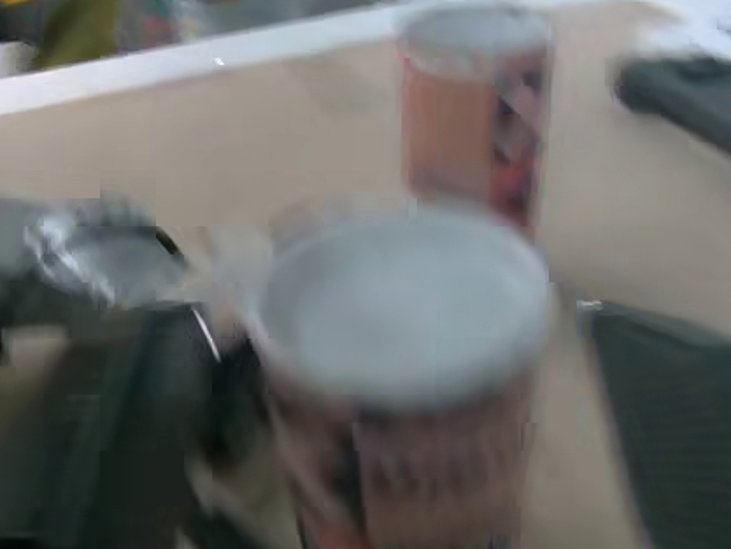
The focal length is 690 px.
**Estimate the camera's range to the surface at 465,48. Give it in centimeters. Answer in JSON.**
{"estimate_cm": 28.7}

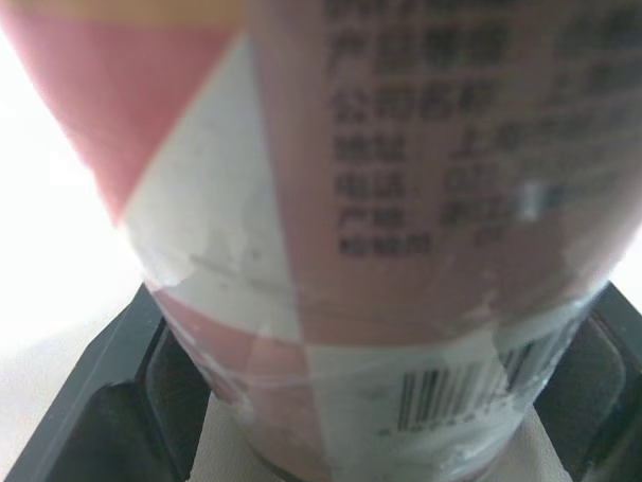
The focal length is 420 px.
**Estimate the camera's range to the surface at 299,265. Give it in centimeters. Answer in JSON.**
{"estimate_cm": 4.7}

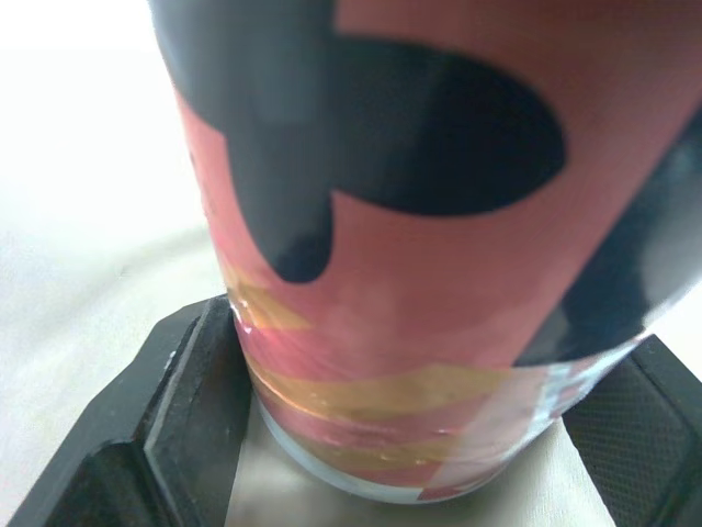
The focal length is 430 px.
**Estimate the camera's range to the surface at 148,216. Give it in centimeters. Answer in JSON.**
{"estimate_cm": 11.9}

